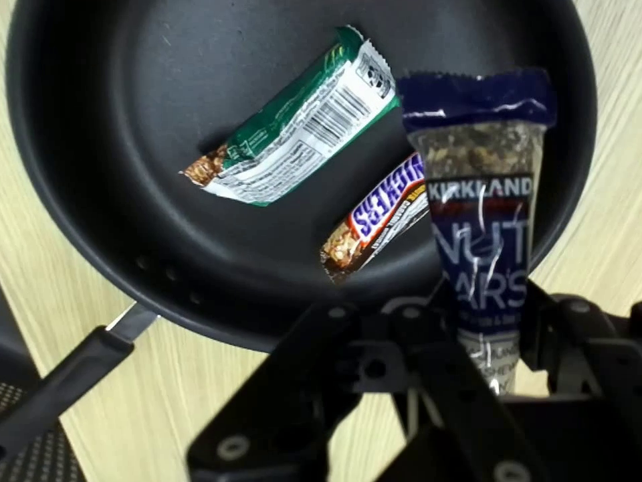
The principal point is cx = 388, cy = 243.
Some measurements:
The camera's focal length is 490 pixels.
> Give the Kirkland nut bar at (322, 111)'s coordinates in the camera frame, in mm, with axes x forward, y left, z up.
(253, 35, 67)
